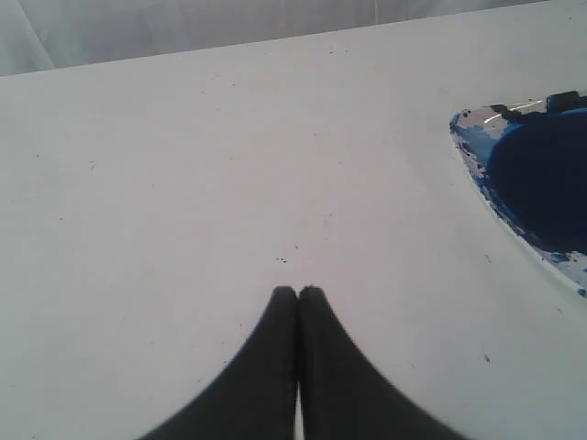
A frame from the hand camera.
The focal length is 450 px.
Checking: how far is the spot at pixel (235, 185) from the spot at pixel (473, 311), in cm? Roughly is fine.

21 cm

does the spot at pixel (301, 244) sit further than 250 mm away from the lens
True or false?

True

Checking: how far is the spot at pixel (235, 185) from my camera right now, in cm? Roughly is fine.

38 cm

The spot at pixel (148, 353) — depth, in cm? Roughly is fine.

26 cm

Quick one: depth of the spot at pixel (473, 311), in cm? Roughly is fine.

26 cm

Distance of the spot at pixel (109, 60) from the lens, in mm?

720 mm

